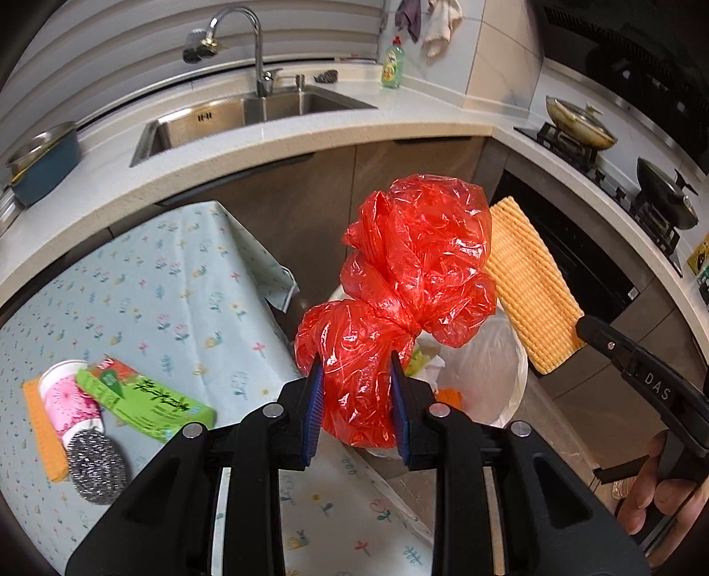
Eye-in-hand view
[request] Looking from the camera, how much further away is the surface at (483, 355) than the surface at (280, 387)? In cm, please. Number only.
[reply] 14.5
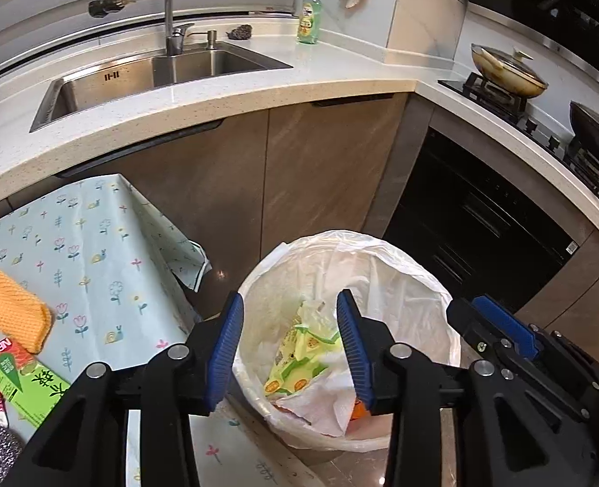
[request] Looking from the camera, how much further away is the surface at (440, 19) than the surface at (181, 160)? In cm, please. Number only.
[reply] 30.4
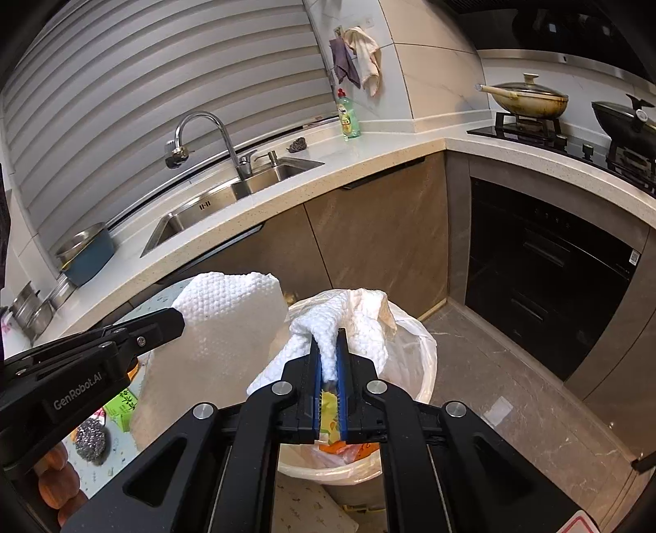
[request] Looking from the camera, how much further away is the surface at (283, 76) than the surface at (289, 288)? In cm, please. Number only.
[reply] 19.2
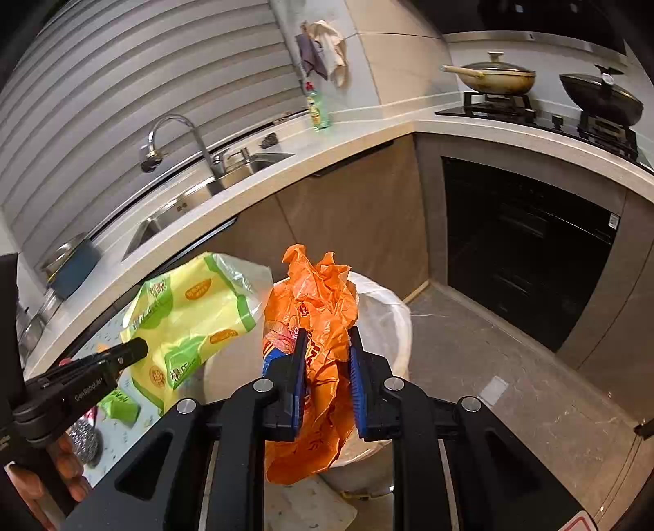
[request] Looking from the camera, how much further away is the surface at (142, 148) than the surface at (463, 437)? In cm, please. Number only.
[reply] 53.3
